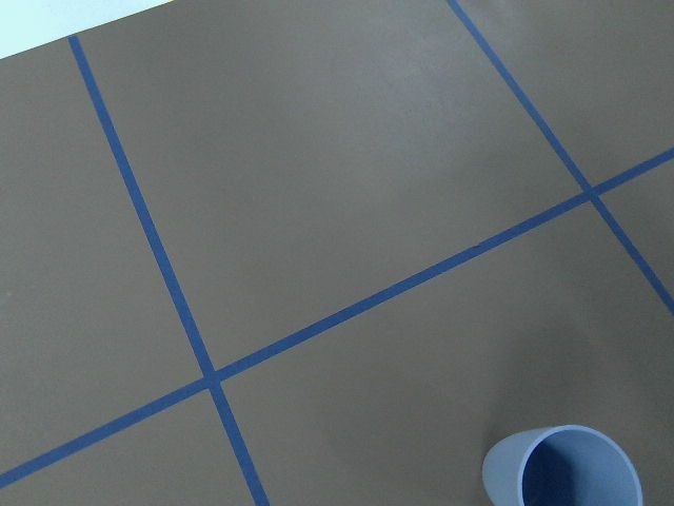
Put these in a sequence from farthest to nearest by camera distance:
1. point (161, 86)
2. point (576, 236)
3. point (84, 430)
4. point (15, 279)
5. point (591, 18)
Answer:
point (591, 18)
point (161, 86)
point (576, 236)
point (15, 279)
point (84, 430)

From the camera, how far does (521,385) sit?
1.386 ft

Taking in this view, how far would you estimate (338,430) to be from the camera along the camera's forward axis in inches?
15.90

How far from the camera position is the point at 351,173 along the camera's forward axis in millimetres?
481

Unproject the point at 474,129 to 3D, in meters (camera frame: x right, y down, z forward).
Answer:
(0.141, -0.130, 0.504)

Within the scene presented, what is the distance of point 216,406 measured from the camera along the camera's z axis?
40.5 cm

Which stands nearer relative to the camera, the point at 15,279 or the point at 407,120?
the point at 15,279

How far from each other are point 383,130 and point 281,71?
0.414ft

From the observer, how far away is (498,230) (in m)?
0.469

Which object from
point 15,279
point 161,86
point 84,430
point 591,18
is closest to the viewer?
point 84,430

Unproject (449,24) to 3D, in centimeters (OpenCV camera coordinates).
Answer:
(12.5, -25.8, 54.7)

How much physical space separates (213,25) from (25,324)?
1.160 feet

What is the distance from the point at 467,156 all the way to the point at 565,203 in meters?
0.106

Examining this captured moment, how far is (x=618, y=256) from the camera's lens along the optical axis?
0.465 metres

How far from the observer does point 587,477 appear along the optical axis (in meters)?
0.358

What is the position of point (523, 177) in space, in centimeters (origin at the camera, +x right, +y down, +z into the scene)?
(18.6, -7.8, 48.8)

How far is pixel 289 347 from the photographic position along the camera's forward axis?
0.424 metres

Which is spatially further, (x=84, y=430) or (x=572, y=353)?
(x=572, y=353)

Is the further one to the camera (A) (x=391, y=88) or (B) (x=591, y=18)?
(B) (x=591, y=18)

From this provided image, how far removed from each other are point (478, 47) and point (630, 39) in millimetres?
177

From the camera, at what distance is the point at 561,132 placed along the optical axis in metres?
0.508

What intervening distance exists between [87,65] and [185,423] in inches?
14.79

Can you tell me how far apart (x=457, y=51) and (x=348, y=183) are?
0.670ft
